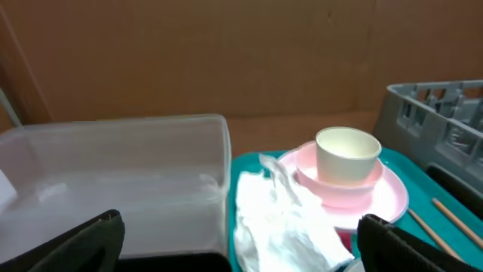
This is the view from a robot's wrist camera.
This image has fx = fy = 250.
How much further along its pointing direction must the tool tip go to reach the level of the dish rack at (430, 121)? No need to be exact.
about 282 millimeters
by how far is the white napkin at (287, 240) above or below the gripper axis in the wrist cam image
No need to be exact.
down 131 millimeters
If the gripper moves 80 millimeters in the direction it points, is it still short of the pink plate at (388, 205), or not? Write 1 for yes and 0 for no.
1
Along the approach vector, what's the offset from the TCP to the teal tray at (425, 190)? No need to be exact.
about 219 millimeters
